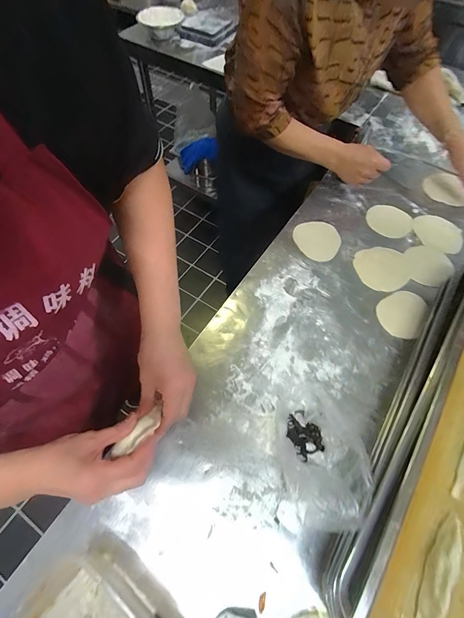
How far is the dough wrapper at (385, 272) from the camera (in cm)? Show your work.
Opposite edges: (354, 269), (409, 269)
True size ≈ 11.6 cm
Apparent size = 409 - 354 = 55 px
Focal length ≈ 320 px
Depth = focal length · true size / apparent size = 320 · 11.6 / 55 = 67.5 cm
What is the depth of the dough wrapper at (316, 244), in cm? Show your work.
Opposite edges: (292, 239), (341, 239)
True size ≈ 10.8 cm
Apparent size = 341 - 292 = 49 px
Depth = focal length · true size / apparent size = 320 · 10.8 / 49 = 70.5 cm
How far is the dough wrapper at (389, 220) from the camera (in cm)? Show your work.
Opposite edges: (367, 211), (411, 231)
True size ≈ 11.5 cm
Apparent size = √((411 - 367)² + (231 - 211)²) = 48 px
Depth = focal length · true size / apparent size = 320 · 11.5 / 48 = 76.7 cm
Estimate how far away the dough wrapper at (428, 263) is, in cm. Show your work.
Opposite edges: (408, 266), (453, 266)
True size ≈ 9.8 cm
Apparent size = 453 - 408 = 45 px
Depth = focal length · true size / apparent size = 320 · 9.8 / 45 = 69.7 cm
